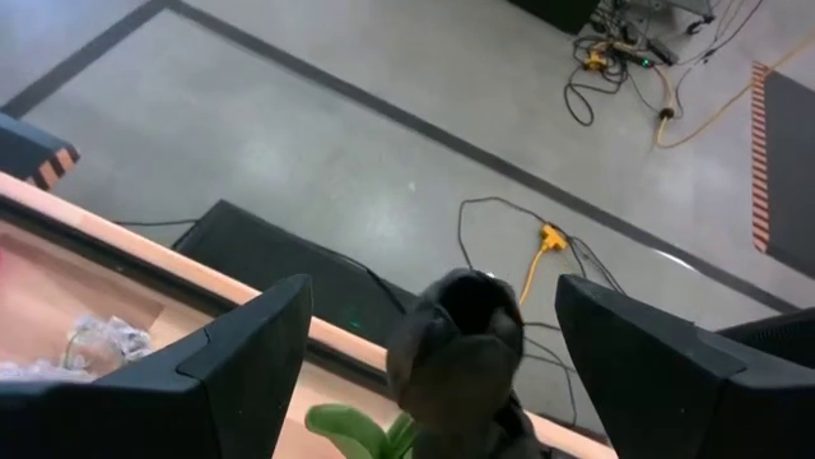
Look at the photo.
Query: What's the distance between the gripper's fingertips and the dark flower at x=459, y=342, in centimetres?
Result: roughly 2.1 cm
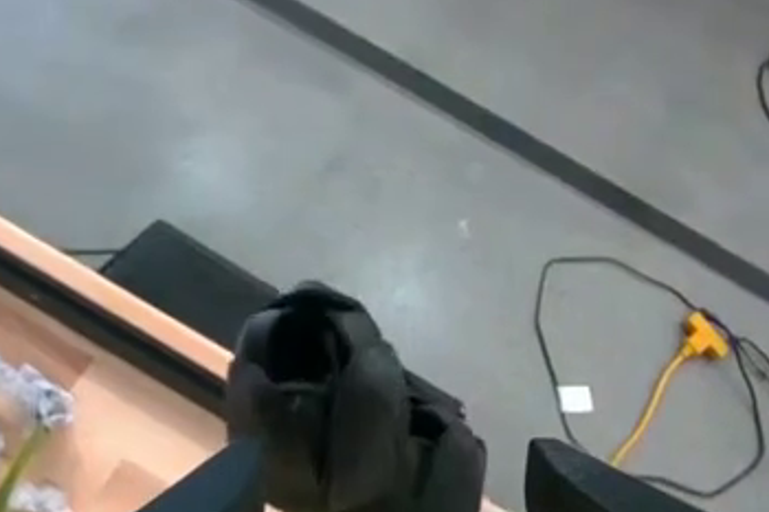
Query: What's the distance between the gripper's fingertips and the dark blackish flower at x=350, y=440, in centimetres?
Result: roughly 1.8 cm
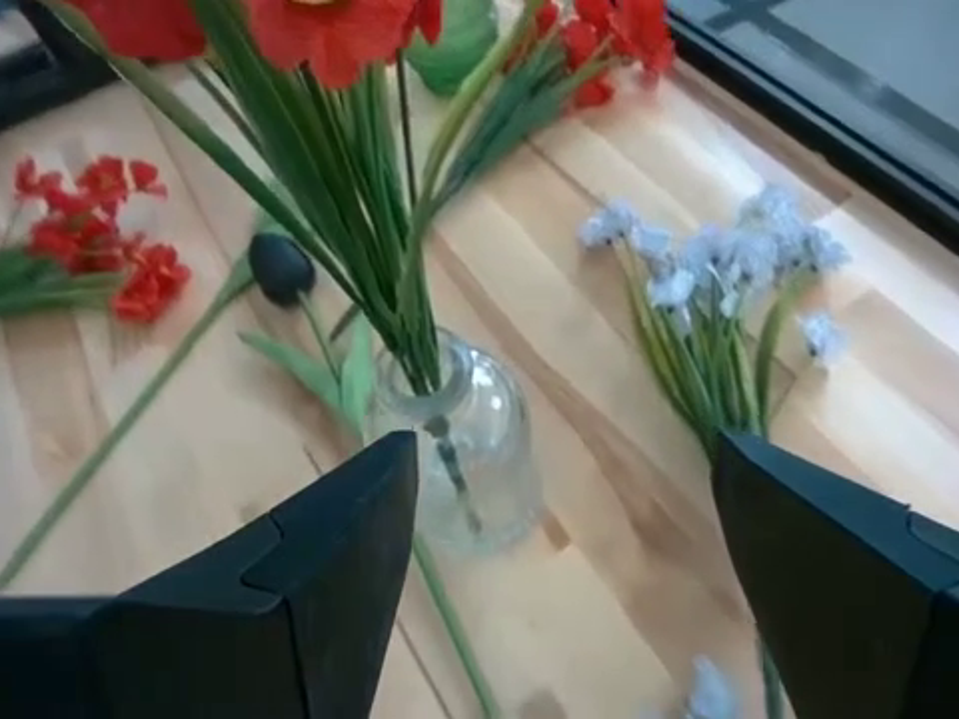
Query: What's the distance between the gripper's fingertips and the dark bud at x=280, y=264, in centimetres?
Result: roughly 31.5 cm
